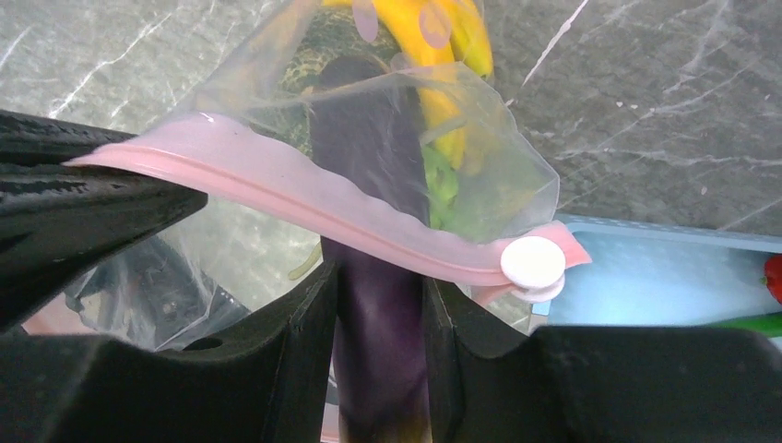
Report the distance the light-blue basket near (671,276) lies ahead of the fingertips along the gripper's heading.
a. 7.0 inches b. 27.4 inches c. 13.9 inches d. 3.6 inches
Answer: d
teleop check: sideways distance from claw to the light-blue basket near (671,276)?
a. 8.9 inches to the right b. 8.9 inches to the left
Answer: a
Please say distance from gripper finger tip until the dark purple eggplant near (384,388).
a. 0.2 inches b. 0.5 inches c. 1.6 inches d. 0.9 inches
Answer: c
